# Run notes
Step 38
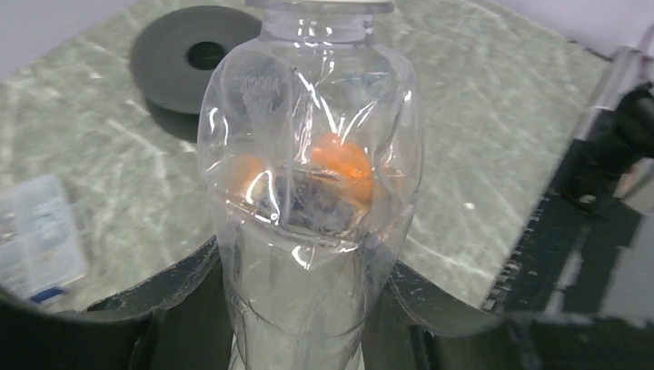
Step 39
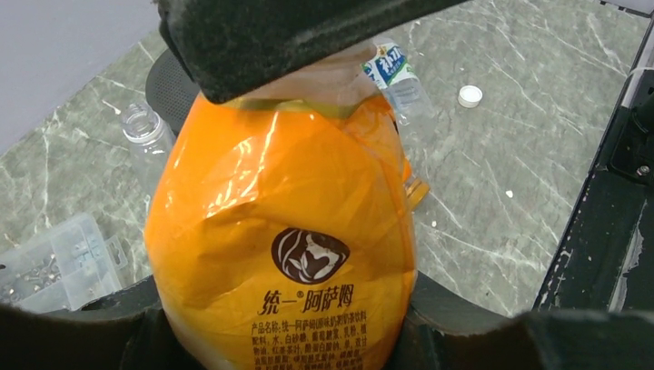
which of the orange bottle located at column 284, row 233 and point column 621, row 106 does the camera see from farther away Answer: Of the orange bottle located at column 284, row 233 and point column 621, row 106, the one with the larger depth is point column 621, row 106.
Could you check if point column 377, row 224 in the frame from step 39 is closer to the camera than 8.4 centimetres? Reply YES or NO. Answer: YES
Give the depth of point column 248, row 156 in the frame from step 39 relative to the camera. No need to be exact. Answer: Along the camera's viewing axis, point column 248, row 156 in the frame from step 39 is 6 centimetres out.
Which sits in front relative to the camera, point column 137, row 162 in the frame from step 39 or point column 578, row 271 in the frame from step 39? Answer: Comparing point column 137, row 162 in the frame from step 39 and point column 578, row 271 in the frame from step 39, the smaller distance from the camera belongs to point column 137, row 162 in the frame from step 39.
